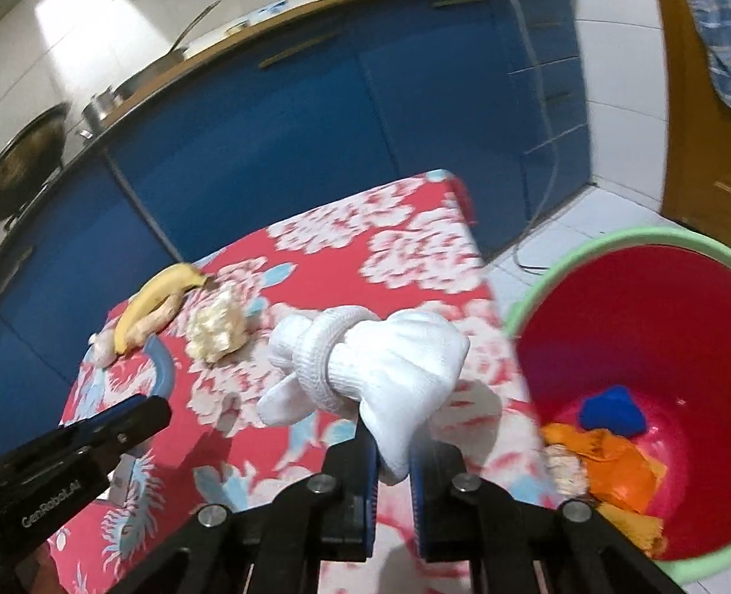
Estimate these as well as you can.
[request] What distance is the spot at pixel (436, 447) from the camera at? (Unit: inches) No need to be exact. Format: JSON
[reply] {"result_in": 4}
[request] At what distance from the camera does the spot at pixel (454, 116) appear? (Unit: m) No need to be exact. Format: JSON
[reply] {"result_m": 0.72}
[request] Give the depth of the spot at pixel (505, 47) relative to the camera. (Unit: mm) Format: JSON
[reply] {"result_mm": 668}
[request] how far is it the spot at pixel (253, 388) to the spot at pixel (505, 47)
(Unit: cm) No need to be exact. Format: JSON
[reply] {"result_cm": 91}
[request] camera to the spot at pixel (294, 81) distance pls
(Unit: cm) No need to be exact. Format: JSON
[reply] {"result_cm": 54}
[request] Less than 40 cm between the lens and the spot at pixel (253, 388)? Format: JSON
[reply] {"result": true}
